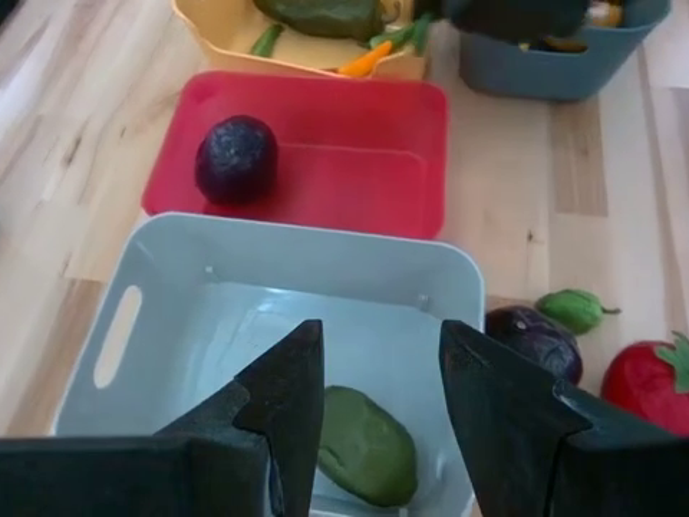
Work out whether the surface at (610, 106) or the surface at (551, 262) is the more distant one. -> surface at (610, 106)
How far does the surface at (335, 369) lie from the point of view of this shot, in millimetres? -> 297
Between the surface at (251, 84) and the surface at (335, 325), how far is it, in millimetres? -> 182
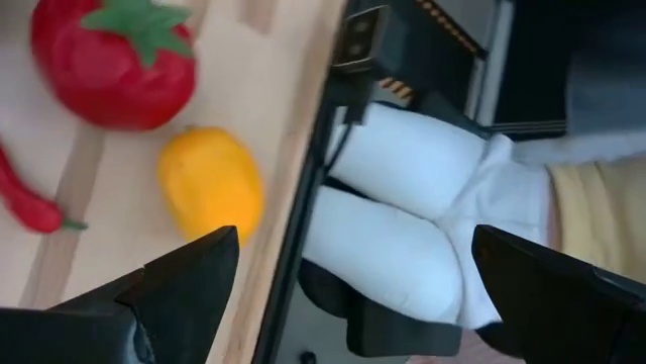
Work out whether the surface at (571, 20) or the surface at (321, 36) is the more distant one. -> surface at (571, 20)
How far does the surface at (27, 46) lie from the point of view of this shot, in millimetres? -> 159
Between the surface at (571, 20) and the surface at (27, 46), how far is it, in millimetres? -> 2057
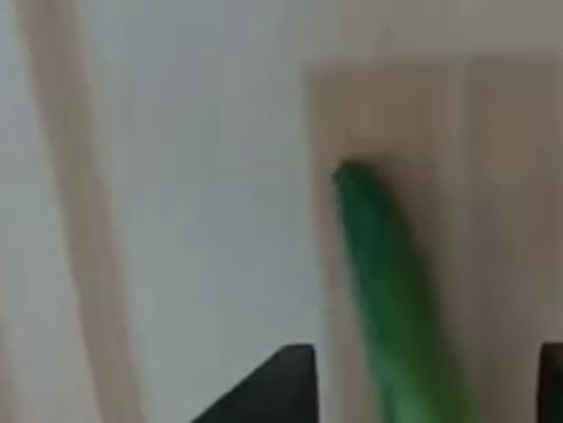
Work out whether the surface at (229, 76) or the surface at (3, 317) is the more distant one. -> surface at (3, 317)
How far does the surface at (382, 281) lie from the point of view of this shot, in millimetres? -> 129
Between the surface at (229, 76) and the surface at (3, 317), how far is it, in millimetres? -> 62
